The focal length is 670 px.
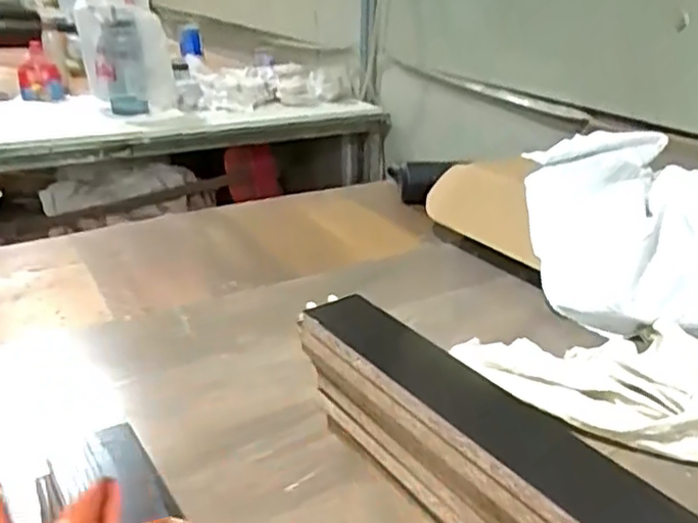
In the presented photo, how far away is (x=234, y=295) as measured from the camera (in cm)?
82.9

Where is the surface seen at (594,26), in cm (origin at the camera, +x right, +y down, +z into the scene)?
(57.9, -55.6, 155.7)

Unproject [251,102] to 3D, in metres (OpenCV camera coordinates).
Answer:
(-0.249, -0.409, 1.754)

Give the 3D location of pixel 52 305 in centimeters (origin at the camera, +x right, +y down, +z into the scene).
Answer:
(-34.8, 5.2, 81.7)

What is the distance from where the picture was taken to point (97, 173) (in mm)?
2213

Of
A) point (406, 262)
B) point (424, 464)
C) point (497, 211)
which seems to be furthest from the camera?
point (497, 211)

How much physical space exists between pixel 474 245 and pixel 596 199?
0.802ft

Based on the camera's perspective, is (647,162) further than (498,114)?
No

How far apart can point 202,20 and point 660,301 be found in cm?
198.7

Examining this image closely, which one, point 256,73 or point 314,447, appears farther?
point 256,73

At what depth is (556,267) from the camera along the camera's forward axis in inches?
30.35

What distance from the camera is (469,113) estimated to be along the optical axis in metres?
1.427

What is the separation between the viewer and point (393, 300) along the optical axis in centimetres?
79.6

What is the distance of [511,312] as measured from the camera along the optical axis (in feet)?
2.551

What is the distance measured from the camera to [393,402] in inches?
18.13

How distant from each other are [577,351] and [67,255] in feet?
2.354

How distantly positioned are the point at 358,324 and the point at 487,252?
1.506 ft

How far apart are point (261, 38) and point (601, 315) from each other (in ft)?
5.823

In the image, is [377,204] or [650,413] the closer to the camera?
[650,413]

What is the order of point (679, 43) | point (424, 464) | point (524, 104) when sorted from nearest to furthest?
point (424, 464), point (524, 104), point (679, 43)

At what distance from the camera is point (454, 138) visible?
1470 mm

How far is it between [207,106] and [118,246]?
784 mm

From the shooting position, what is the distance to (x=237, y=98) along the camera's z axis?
5.699ft
